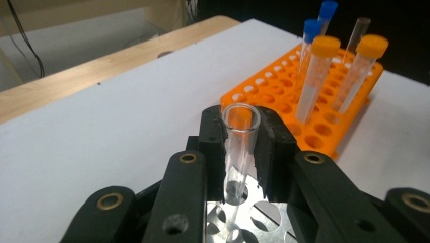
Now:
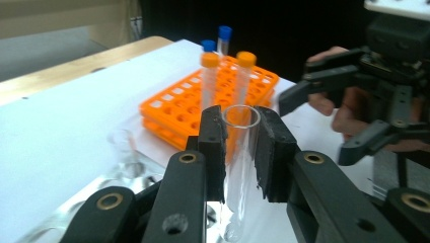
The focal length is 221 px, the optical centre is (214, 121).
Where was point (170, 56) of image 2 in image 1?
[240, 38]
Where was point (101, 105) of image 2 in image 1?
[172, 94]
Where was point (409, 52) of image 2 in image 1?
out of view
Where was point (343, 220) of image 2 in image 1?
on the gripper
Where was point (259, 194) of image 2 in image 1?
hidden
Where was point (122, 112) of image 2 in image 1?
[194, 104]
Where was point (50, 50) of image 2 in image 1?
[111, 31]
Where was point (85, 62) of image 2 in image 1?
[151, 45]
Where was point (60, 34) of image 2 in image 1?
[120, 16]
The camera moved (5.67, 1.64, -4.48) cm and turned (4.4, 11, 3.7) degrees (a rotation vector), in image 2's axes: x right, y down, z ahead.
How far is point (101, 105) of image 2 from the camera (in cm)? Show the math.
Match in image 1: (172, 94)
Lens distortion: small
With the camera's turn undone = (172, 94) rotated by (-4.4, -11, -3.7) degrees = (125, 114)
Shift in x = 125 - 101 = 24 px
Pixels from centre = 125 - 214 = -89 px
Depth = (focal length · move right - pixels from centre · move ahead) / shift = (221 · 5.67 - (-89) · (-4.48)) / 24 = (1253.07 - 398.72) / 24 = 854.35 / 24 = 35.6 cm
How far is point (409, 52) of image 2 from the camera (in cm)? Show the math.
Match in image 1: out of view, so can't triangulate
Depth by eye ≈ 18.1 cm
